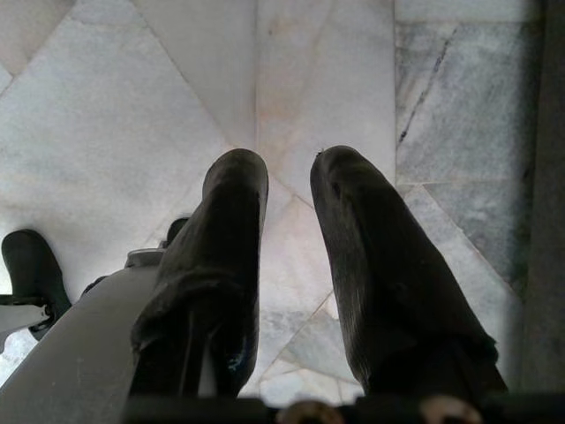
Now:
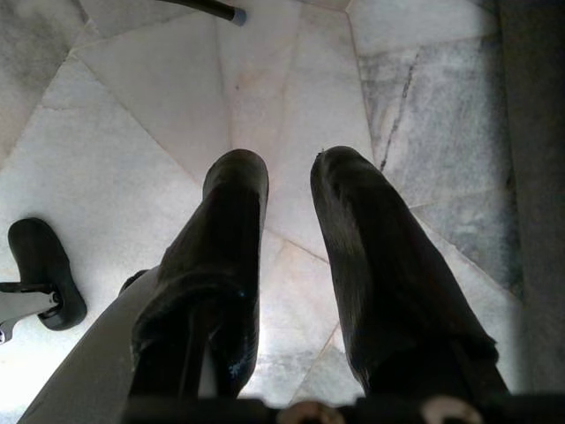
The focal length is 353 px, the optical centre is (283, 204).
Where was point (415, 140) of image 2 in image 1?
[439, 117]
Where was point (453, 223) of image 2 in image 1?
[464, 206]
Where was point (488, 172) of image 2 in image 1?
[507, 161]
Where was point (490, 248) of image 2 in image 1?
[497, 239]
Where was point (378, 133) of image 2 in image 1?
[403, 103]
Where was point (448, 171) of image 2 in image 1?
[468, 154]
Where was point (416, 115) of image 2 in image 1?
[444, 91]
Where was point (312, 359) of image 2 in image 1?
[303, 321]
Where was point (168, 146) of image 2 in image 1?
[191, 79]
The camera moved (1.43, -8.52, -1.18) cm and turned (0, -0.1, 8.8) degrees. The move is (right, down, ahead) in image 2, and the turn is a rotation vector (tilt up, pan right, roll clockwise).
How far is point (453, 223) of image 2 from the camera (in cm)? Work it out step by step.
In image 1: (464, 206)
Lens distortion: small
Without the rotation = (464, 206) rotated by (0, 0.1, -8.8) degrees = (463, 178)
Disparity in y = 178 - 223 = -45 px
Pixels from centre = 178 - 204 = -26 px
Depth = (focal length × move down - pixels from centre × move ahead) / disparity = (353 × (-8.52) - (-26) × (-1.18)) / (-45) = (-3007.56 - 30.68) / (-45) = -3038.24 / (-45) = 67.5 cm
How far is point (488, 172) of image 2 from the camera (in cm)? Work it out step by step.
In image 1: (507, 161)
Lens distortion: small
Without the rotation = (507, 161) rotated by (0, 0.1, -8.8) degrees = (499, 127)
Disparity in y = 127 - 172 = -45 px
Pixels from centre = 127 - 204 = -77 px
Depth = (focal length × move down - pixels from centre × move ahead) / disparity = (353 × (-8.52) - (-77) × (-1.18)) / (-45) = (-3007.56 - 90.86) / (-45) = -3098.42 / (-45) = 68.9 cm
